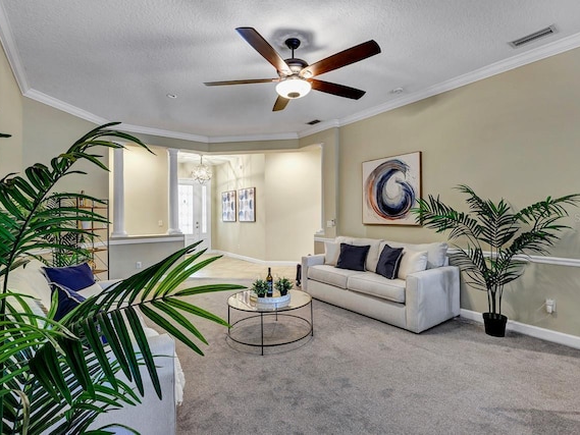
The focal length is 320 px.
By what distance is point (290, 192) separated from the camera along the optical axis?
745 cm

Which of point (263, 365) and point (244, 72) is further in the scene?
point (244, 72)

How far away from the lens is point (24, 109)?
12.9 ft

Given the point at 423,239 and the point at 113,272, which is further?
the point at 113,272

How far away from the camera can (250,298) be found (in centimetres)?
314

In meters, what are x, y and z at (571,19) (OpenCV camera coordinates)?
(2.29, -1.61, 2.56)

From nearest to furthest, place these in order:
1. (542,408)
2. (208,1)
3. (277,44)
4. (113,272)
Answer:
(542,408) < (208,1) < (277,44) < (113,272)

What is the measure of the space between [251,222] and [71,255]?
184 inches

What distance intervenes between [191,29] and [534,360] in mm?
3965

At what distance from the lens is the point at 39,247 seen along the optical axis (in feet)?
3.15

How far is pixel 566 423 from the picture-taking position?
6.09 feet

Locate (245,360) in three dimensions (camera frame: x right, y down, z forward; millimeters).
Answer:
(-377, 1205, 2720)

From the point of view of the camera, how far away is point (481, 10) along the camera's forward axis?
2.45 m

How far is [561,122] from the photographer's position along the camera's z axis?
9.67 ft

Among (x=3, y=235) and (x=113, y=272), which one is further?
(x=113, y=272)

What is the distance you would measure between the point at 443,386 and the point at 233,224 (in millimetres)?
7170

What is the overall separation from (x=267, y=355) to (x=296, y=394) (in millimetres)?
648

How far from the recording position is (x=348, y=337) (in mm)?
3141

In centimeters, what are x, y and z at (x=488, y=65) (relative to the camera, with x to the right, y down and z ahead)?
(210, -161, 335)

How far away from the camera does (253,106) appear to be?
449 cm

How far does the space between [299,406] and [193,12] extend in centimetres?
293

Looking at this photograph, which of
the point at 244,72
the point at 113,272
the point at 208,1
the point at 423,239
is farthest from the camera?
the point at 113,272

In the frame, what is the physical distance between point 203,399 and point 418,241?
10.4 ft
